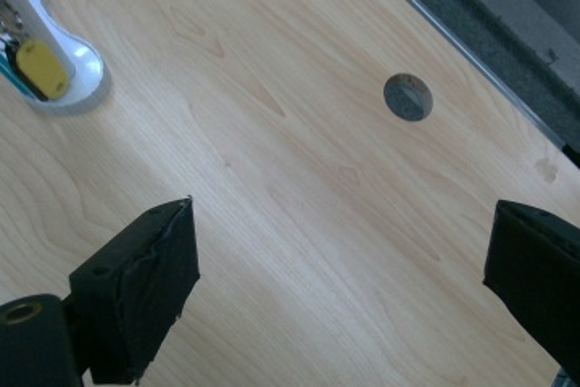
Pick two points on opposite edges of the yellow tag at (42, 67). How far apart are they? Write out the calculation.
Real span ≈ 2.0 cm
Edge pixels: (30, 80), (53, 57)
Span in the image = √((53 − 30)² + (80 − 57)²) = 33 px
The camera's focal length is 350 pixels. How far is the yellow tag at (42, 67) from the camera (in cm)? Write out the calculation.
Depth = focal length × real span / span in the image = 350 × 2.0 / 33 = 21.2 cm
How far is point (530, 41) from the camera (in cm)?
122.1
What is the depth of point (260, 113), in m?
0.287
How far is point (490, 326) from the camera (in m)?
0.289
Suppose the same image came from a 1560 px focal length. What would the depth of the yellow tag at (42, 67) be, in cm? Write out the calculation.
Depth = focal length × real span / span in the image = 1560 × 2.0 / 33 = 94.5 cm
